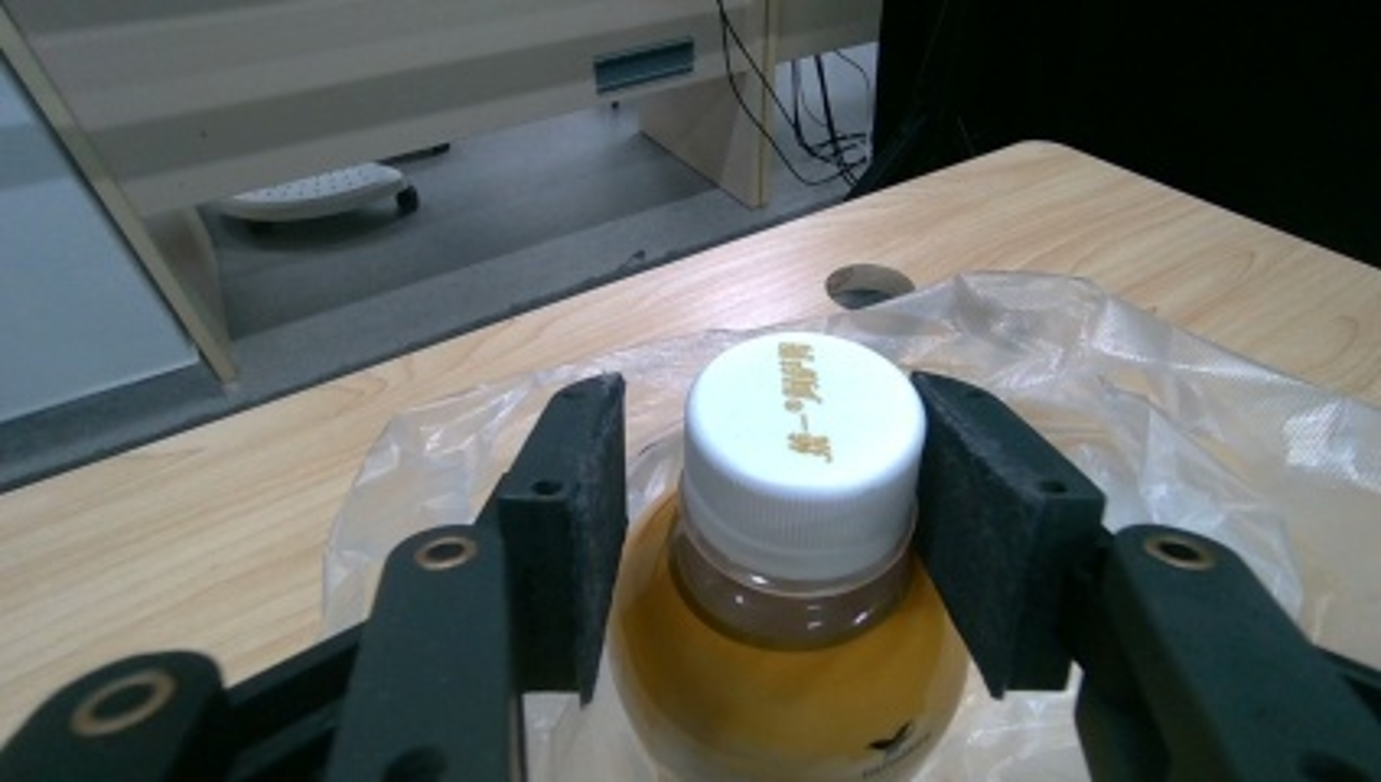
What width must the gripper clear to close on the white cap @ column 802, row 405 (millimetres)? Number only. 26
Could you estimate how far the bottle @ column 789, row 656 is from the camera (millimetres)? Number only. 81
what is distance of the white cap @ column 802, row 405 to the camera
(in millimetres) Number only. 79
